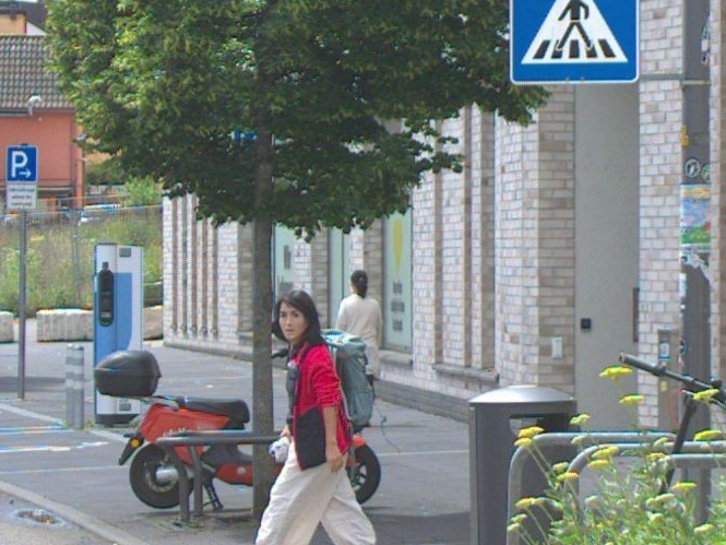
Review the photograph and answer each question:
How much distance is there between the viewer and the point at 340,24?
23175 millimetres

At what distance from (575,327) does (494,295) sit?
4658mm

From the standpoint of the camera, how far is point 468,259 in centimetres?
3791

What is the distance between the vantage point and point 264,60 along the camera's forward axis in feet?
75.1

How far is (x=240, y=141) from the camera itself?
83.1ft

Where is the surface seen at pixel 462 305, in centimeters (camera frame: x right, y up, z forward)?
(101, -33, 3822)

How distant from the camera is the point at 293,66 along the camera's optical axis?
23.3 metres

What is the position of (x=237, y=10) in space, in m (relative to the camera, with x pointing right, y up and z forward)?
(-0.74, 1.54, 22.16)

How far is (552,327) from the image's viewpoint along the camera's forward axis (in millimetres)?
32831

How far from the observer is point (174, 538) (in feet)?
74.8

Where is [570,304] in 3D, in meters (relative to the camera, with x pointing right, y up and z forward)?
(1.79, -0.28, 32.43)

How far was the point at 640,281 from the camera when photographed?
3239 cm

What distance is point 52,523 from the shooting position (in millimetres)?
24790
